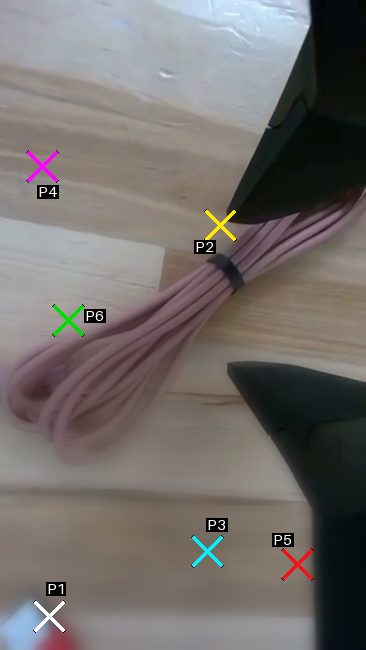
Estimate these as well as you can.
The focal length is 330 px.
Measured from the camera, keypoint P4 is 116 mm away.
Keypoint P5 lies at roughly 128 mm from the camera.
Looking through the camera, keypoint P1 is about 115 mm away.
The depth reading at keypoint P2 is 125 mm.
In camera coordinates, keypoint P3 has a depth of 123 mm.
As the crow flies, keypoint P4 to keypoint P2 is 67 mm.
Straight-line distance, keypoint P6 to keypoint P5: 129 mm.
